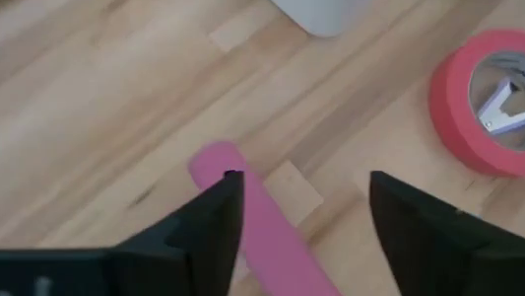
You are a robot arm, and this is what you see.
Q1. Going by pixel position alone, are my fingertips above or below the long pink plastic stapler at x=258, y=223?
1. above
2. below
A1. 1. above

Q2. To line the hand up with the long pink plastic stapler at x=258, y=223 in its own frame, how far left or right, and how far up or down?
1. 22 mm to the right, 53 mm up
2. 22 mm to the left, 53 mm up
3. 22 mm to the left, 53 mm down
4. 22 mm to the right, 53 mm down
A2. 3. 22 mm to the left, 53 mm down

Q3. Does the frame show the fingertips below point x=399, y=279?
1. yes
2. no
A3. 2. no

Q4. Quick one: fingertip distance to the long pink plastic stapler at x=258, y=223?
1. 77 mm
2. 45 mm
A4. 1. 77 mm

